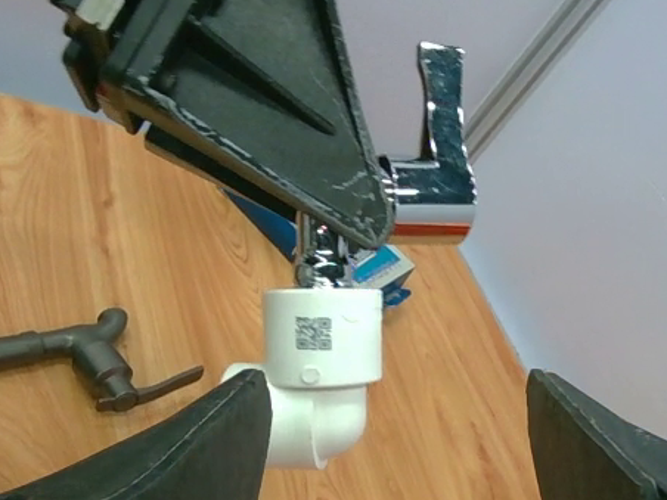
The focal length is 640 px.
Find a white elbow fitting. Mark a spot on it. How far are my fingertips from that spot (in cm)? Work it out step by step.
Where the fingertips would meet: pixel (378, 390), depth ≈ 14.9 cm
White elbow fitting: pixel (320, 365), depth ≈ 18.3 cm
Ahead = object depth - fingertip depth = 18.3 - 14.9 = 3.4 cm
Right of the fingertips ≈ -1.8 cm
Down from the fingertips ≈ -0.3 cm
Total distance = sqrt(ahead^2 + right^2 + down^2) = sqrt(3.4^2 + (-1.8)^2 + (-0.3)^2) = 3.9 cm
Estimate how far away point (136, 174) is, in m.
0.568
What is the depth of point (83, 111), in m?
0.616
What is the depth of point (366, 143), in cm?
18.7
